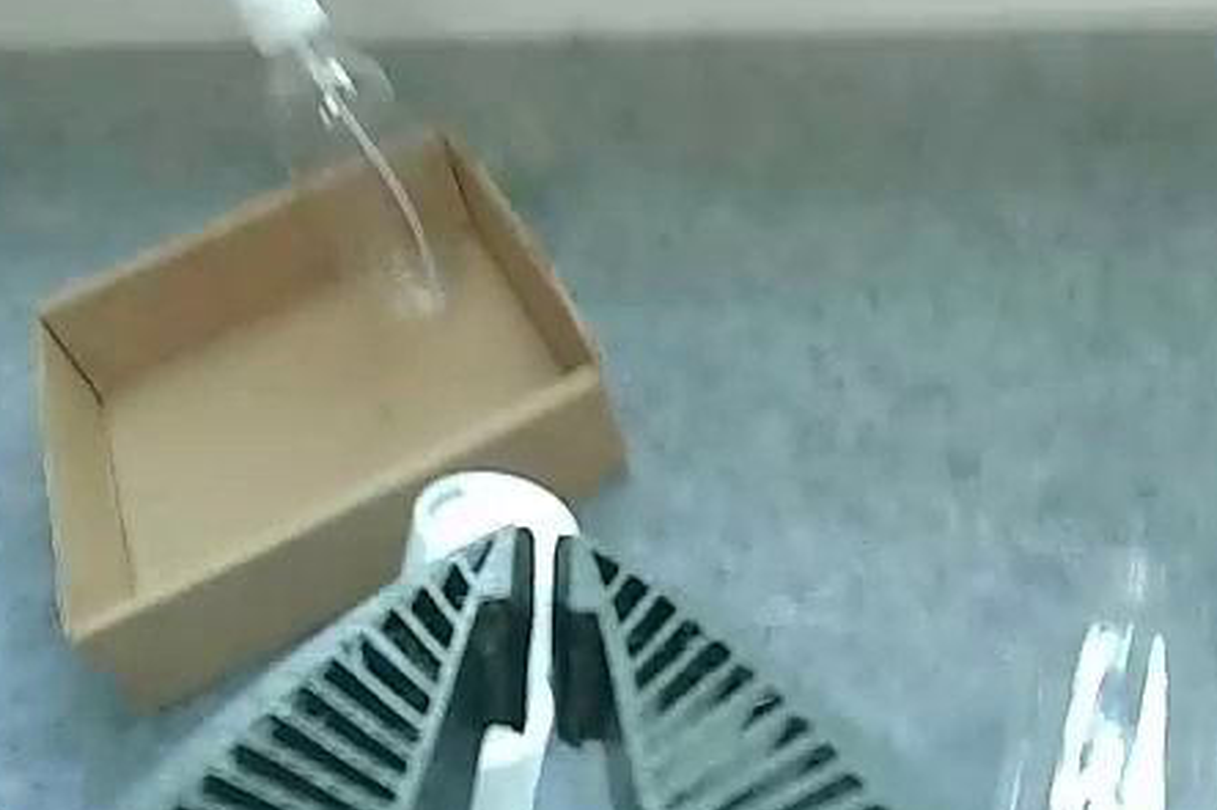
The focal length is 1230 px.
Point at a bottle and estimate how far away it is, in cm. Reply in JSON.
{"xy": [333, 102], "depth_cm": 37.9}
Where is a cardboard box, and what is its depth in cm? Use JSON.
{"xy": [248, 429], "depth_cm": 41.3}
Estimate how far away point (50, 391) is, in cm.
39.3
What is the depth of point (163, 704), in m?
0.34
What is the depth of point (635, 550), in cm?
34.2
